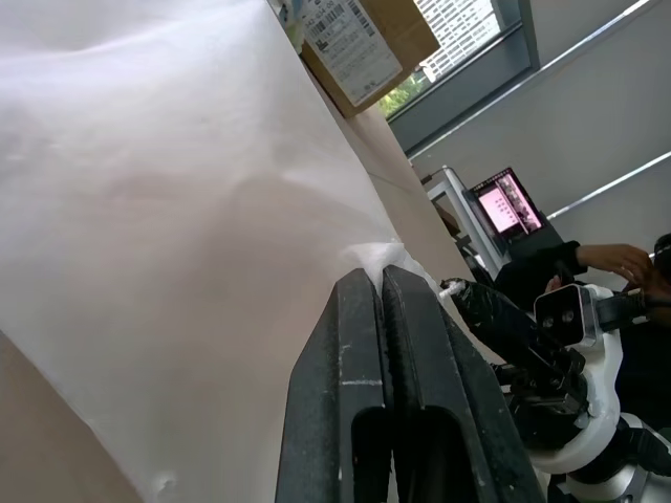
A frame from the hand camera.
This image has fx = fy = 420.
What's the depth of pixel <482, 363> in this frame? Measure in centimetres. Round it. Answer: Approximately 7 centimetres.
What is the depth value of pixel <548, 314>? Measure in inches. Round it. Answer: Close to 11 inches.
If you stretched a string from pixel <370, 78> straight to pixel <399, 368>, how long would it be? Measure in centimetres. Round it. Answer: I get 50 centimetres.
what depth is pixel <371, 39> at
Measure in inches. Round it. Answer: Roughly 19 inches.
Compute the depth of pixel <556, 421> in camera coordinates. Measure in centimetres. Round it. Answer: That's 23 centimetres.
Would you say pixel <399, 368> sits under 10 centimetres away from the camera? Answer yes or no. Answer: Yes.
